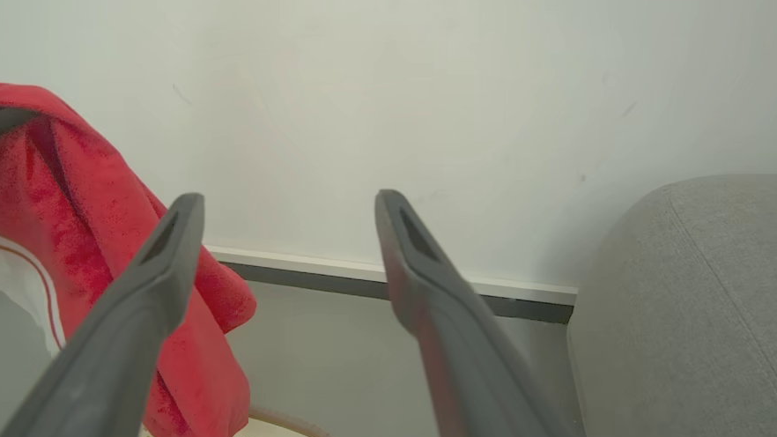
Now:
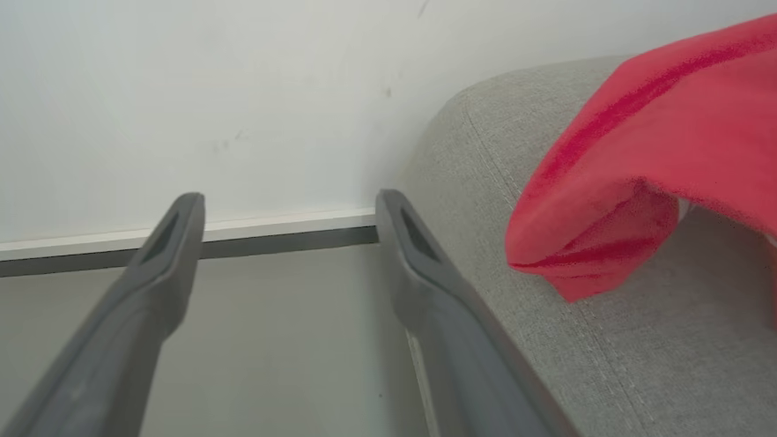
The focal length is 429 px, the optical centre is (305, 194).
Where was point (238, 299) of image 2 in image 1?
[406, 340]
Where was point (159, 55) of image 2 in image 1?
[389, 128]
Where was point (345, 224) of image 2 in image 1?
[515, 294]
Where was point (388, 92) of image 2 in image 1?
[583, 178]
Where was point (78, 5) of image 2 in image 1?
[341, 87]
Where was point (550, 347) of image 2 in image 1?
[743, 394]
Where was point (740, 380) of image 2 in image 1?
out of view
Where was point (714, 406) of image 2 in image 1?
out of view
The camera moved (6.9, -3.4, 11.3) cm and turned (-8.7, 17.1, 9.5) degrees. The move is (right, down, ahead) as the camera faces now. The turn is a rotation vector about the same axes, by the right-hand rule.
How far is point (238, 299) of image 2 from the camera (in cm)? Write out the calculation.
Same point in image 1: (406, 340)
Lens distortion: small
Corrected for the turn = (406, 340) rotated by (8.7, -17.1, -9.5) degrees = (291, 260)
Parallax in x = 291 − 238 = 53 px
Pixels from centre = 291 − 305 = -14 px
Depth = (focal length × move right − pixels from centre × move ahead) / parallax = (429 × 6.9 − (-14) × 11.3) / 53 = (2960.1 − (-158.2)) / 53 = 3118.3 / 53 = 58.8 cm
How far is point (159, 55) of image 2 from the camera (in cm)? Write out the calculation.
Same point in image 1: (389, 128)
Lens distortion: small
Corrected for the turn = (389, 128) rotated by (8.7, -17.1, -9.5) degrees = (243, 57)
Parallax in x = 243 − 159 = 84 px
Pixels from centre = 243 − 305 = -62 px
Depth = (focal length × move right − pixels from centre × move ahead) / parallax = (429 × 6.9 − (-62) × 11.3) / 84 = (2960.1 − (-700.6)) / 84 = 3660.7 / 84 = 43.6 cm
